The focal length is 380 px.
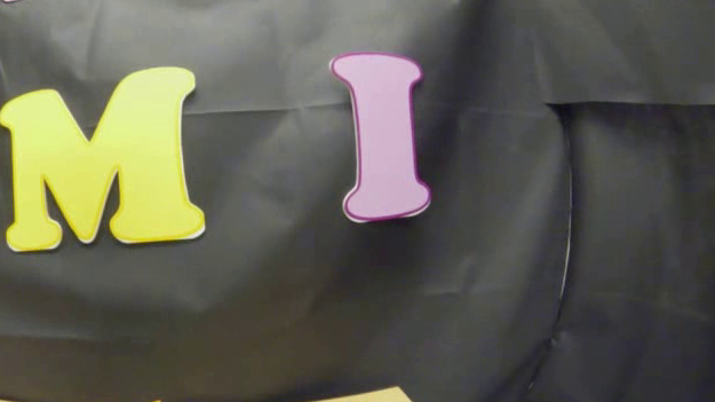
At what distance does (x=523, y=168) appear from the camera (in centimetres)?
71.1

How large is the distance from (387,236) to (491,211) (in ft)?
0.752

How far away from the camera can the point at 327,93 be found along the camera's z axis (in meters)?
0.587

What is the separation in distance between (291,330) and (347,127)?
1.249 feet

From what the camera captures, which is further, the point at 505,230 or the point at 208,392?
the point at 505,230

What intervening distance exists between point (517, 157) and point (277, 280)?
54.3 centimetres

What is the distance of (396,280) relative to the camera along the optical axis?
2.017 feet

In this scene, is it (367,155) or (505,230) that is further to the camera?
(505,230)

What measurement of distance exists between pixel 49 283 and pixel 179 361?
261 mm

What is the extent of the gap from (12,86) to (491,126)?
90.2 cm

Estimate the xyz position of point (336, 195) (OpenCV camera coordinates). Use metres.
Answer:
(-0.031, -0.010, 0.574)

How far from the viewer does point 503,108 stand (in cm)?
70.3

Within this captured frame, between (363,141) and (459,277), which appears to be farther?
(459,277)

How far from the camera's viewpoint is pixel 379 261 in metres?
0.601

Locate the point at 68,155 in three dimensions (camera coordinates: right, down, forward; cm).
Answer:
(-44.2, -10.1, 44.6)

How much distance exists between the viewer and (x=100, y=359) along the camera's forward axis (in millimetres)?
433

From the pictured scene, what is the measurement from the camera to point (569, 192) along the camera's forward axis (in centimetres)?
74.4

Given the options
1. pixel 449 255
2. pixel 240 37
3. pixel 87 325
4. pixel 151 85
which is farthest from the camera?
pixel 449 255

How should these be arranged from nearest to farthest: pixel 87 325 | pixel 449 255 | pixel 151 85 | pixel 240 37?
pixel 87 325, pixel 151 85, pixel 240 37, pixel 449 255

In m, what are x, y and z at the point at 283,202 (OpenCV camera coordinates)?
(-0.111, 0.001, 0.548)

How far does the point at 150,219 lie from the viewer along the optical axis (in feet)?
1.583

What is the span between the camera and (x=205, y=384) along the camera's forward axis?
0.502m

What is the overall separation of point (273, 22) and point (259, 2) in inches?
2.50
